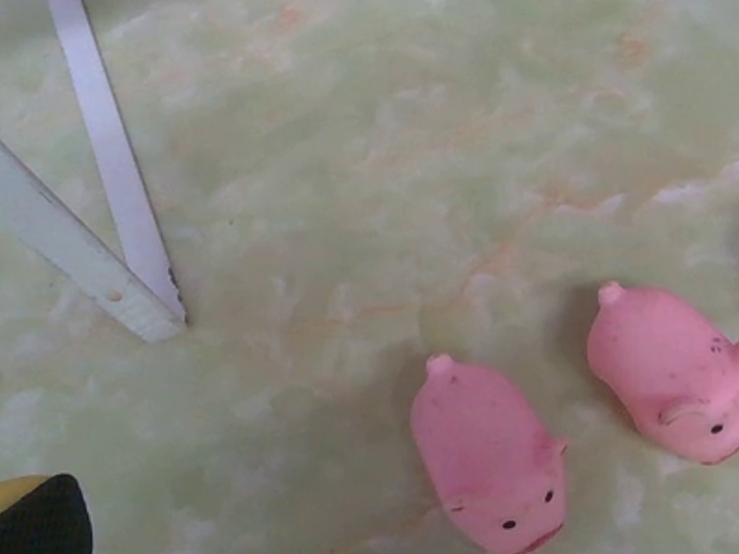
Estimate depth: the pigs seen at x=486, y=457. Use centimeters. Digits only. 16.7
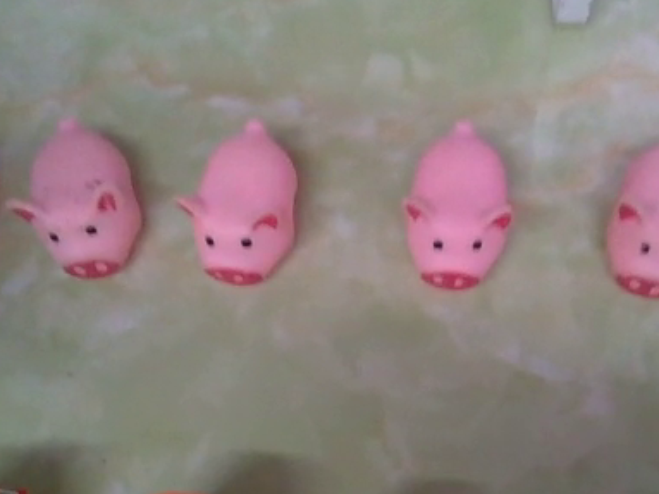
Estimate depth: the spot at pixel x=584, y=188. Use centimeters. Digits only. 22.0
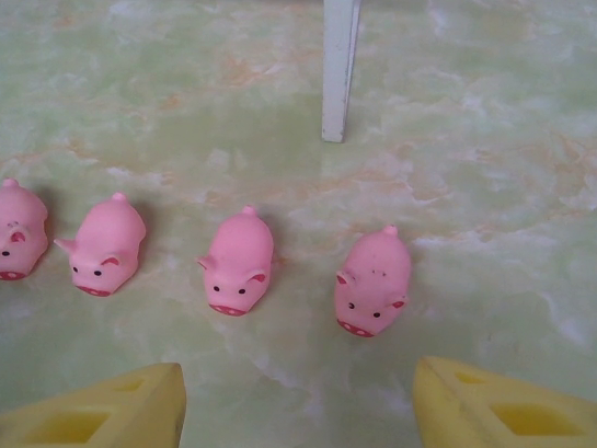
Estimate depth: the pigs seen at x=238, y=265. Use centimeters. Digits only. 19.2
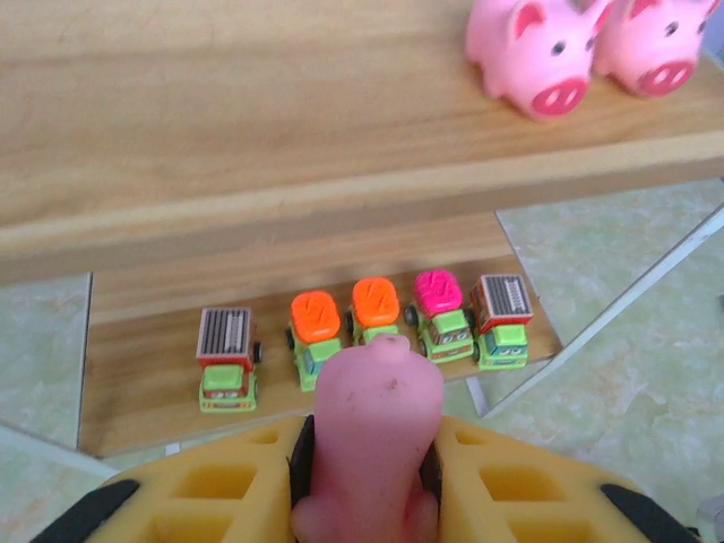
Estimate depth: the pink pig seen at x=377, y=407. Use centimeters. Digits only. 7.7
